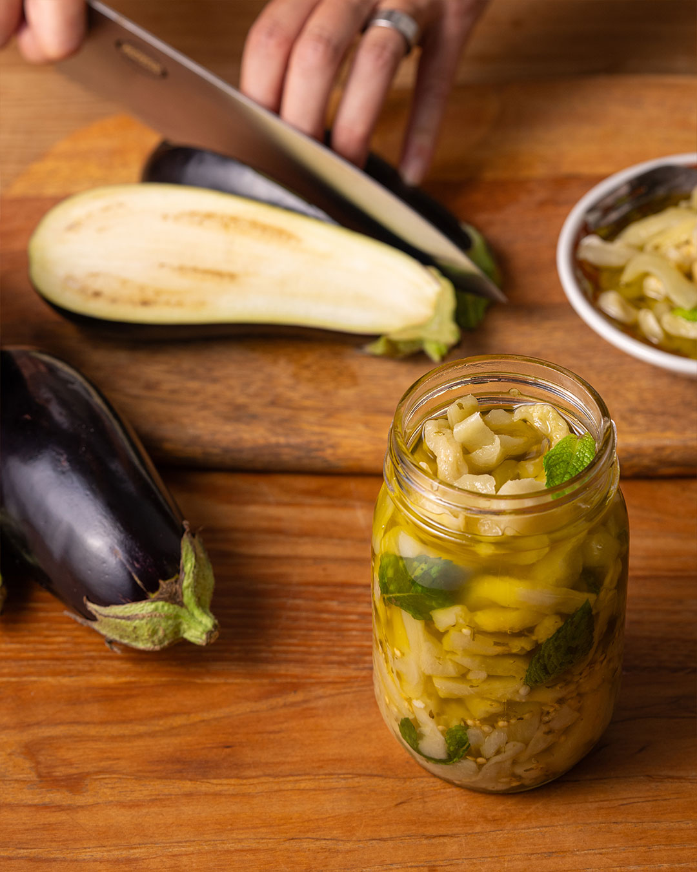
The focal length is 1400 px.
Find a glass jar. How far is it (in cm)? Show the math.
Location: (498, 592)
Endpoints: (495, 791), (505, 355)
Apparent size = √((505 − 495)² + (791 − 355)²) = 436 px
Physical size ≈ 12.7 cm
Distance = focal length × physical size / apparent size = 1400 × 12.7 / 436 = 40.8 cm
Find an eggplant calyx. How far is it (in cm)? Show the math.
Location: (166, 607)
Endpoints: (110, 640), (213, 577)
Apparent size = √((213 − 110)² + (640 − 577)²) = 121 px
Physical size ≈ 4.1 cm
Distance = focal length × physical size / apparent size = 1400 × 4.1 / 121 = 47.4 cm
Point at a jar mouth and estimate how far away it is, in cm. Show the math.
Location: (518, 380)
Endpoints: (391, 427), (612, 424)
Apparent size = √((612 − 391)² + (427 − 424)²) = 221 px
Physical size ≈ 6.6 cm
Distance = focal length × physical size / apparent size = 1400 × 6.6 / 221 = 41.8 cm
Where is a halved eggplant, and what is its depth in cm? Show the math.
Location: (231, 268)
Endpoints: (32, 236), (454, 303)
Apparent size = √((454 − 32)² + (303 − 236)²) = 427 px
Physical size ≈ 18.0 cm
Distance = focal length × physical size / apparent size = 1400 × 18.0 / 427 = 59.0 cm
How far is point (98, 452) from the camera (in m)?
0.50
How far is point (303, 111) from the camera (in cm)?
62.7
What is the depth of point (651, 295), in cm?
57.2
